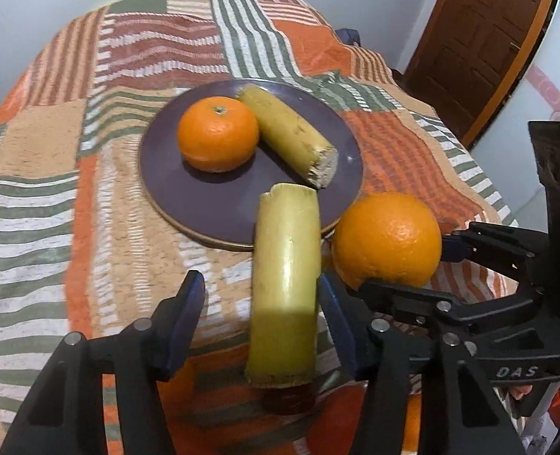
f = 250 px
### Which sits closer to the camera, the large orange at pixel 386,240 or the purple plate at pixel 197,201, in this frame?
large orange

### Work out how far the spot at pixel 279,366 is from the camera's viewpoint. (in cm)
10.5

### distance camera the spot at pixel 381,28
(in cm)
130.2

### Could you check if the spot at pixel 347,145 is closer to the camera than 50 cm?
yes

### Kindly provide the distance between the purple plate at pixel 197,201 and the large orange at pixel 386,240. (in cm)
12.6

